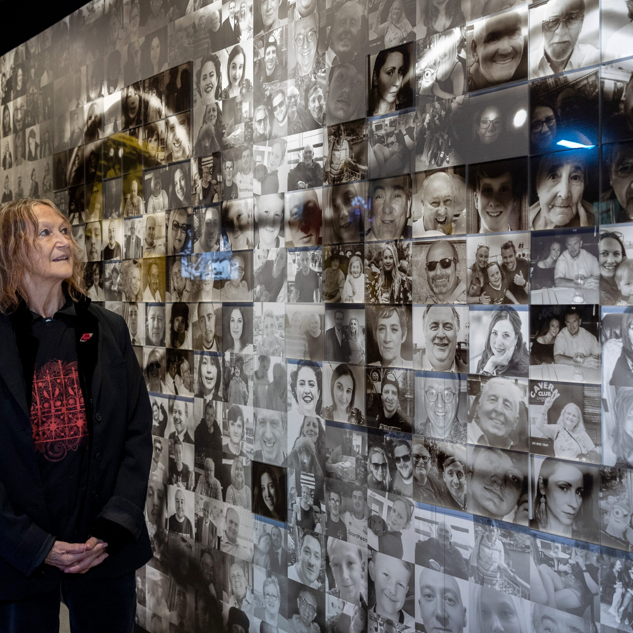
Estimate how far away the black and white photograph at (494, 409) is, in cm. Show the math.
Edge pixels: (498, 377), (498, 447)
Physical size ≈ 17.2 cm
Size in pixels = 447 - 377 = 70 px
Focal length ≈ 680 px
Depth = focal length · physical size / size in pixels = 680 · 17.2 / 70 = 167.1 cm
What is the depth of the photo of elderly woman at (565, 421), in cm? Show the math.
Edge pixels: (565, 383), (565, 458)
Physical size ≈ 17.0 cm
Size in pixels = 458 - 383 = 75 px
Depth = focal length · physical size / size in pixels = 680 · 17.0 / 75 = 154.1 cm
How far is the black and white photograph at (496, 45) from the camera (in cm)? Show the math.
Edge pixels: (525, 10), (467, 90)
Physical size ≈ 23.7 cm
Size in pixels = √((525 - 467)² + (90 - 10)²) = 99 px
Depth = focal length · physical size / size in pixels = 680 · 23.7 / 99 = 162.8 cm
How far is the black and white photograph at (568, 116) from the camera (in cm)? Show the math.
Edge pixels: (564, 75), (564, 150)
Physical size ≈ 16.8 cm
Size in pixels = 150 - 75 = 75 px
Depth = focal length · physical size / size in pixels = 680 · 16.8 / 75 = 152.3 cm
